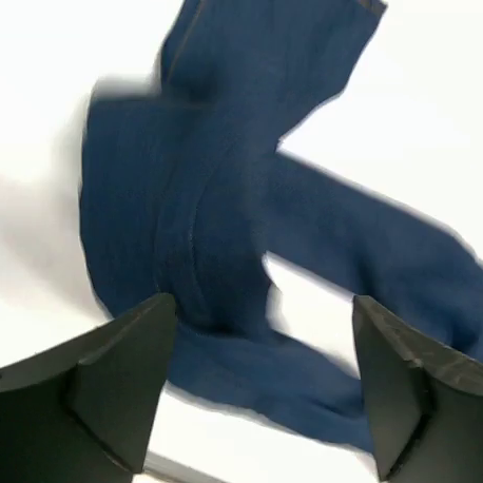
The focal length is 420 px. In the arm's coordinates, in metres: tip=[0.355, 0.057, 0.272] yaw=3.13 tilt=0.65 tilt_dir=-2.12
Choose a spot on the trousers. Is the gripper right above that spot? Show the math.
Trousers: pixel (161, 181)
Spot straight below the gripper: (170, 185)
Gap right in the picture ≈ -0.011 m
Gap up in the picture ≈ 0.011 m
Picture right, in the arm's axes = (cos(yaw), sin(yaw)) = (cos(3.13), sin(3.13)) = (-1.000, 0.012)
Picture up, in the arm's axes = (-sin(yaw), cos(yaw)) = (-0.012, -1.000)
Move = gap right · picture right + gap up · picture up = -0.011 · (-1.000, 0.012) + 0.011 · (-0.012, -1.000) = (0.011, -0.011) m
New position = tip + move = (0.355, 0.057) + (0.011, -0.011) = (0.366, 0.046) m
Distance to move = √(0.011² + (-0.011)²) = 0.016 m
Lined up (within 0.02 m)? 0.016 < 0.02, so yes
